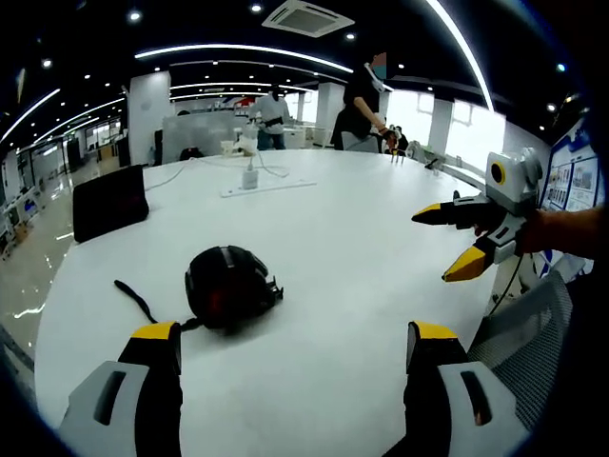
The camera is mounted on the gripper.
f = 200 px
Query: Q: distance between the spot at pixel [134, 303] and the spot at pixel [201, 228]? Answer in millimeters. Roughly is fine. Use a full sentence.
Result: The distance separating the spot at pixel [134, 303] and the spot at pixel [201, 228] is roughly 206 millimeters.
Query: If I drew a straight line from the spot at pixel [298, 322] to the spot at pixel [172, 206], how long would it be? Answer in millimeters. Roughly is fine. Use a full sentence.
Result: As the crow flies, the spot at pixel [298, 322] to the spot at pixel [172, 206] is 439 millimeters.
Query: Which is farther from the spot the photo was taken from, the spot at pixel [201, 228] or the spot at pixel [134, 303]? Use a full sentence.
Result: Of the spot at pixel [201, 228] and the spot at pixel [134, 303], the one sitting further away is the spot at pixel [201, 228].
Query: Which of these two is further from the camera: the spot at pixel [172, 206], the spot at pixel [149, 118]? Use a full sentence.
Result: Given the spot at pixel [172, 206] and the spot at pixel [149, 118], the farther one from the lens is the spot at pixel [149, 118].
Query: Quick one: the spot at pixel [339, 265] nearer the lens than the spot at pixel [343, 387]? Reply YES or NO.
Result: NO.
Query: Estimate the true distance between the spot at pixel [339, 265] and the spot at pixel [343, 387]. Answer in millimeters. Roughly is fine. Use a full sentence.
Result: The estimated distance from the spot at pixel [343, 387] to the spot at pixel [339, 265] is 193 millimeters.
Query: camera to the spot at pixel [298, 322] distance pls
Answer in millimeters. Roughly is fine. Use a full sentence.
Result: From the viewpoint of this photo, the spot at pixel [298, 322] is 223 millimeters away.
